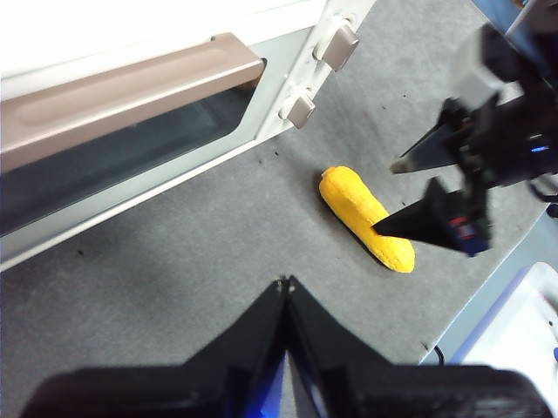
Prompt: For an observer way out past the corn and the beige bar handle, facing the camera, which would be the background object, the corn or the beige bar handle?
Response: the beige bar handle

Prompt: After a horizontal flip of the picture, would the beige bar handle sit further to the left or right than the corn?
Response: right

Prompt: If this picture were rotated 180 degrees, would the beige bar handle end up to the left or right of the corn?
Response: right

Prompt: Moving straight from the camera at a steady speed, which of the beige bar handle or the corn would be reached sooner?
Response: the beige bar handle

